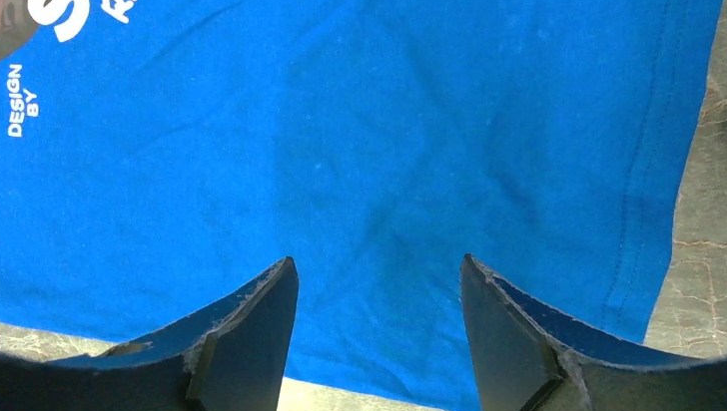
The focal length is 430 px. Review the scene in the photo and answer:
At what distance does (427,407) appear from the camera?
0.656ft

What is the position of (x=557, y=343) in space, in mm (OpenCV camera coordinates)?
(35, 25, 75)

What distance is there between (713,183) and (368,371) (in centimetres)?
16.7

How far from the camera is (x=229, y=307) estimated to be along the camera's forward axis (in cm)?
9.9

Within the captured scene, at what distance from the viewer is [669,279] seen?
172 mm

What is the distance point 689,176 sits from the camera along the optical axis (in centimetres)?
16.6

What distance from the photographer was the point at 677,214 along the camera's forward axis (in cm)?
16.9

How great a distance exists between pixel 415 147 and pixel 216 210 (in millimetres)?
100

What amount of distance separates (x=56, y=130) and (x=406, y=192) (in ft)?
0.588

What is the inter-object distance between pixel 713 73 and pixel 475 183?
9.9 centimetres

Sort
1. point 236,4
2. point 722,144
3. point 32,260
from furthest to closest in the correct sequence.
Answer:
point 32,260 → point 236,4 → point 722,144

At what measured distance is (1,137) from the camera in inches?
9.06

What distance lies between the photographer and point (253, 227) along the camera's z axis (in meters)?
0.207

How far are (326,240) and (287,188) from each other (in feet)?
0.100

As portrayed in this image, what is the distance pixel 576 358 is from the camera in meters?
0.064

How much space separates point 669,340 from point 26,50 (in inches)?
12.92

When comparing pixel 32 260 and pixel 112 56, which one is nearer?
pixel 112 56

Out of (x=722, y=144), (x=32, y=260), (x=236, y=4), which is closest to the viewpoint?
(x=722, y=144)

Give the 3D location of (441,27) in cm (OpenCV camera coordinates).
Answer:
(3.3, -7.4, 18.0)

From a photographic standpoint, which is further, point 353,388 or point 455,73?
point 353,388

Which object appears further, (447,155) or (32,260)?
(32,260)

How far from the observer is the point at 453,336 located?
0.633ft

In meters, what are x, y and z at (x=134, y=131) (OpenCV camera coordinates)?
(-0.111, -0.036, 0.215)
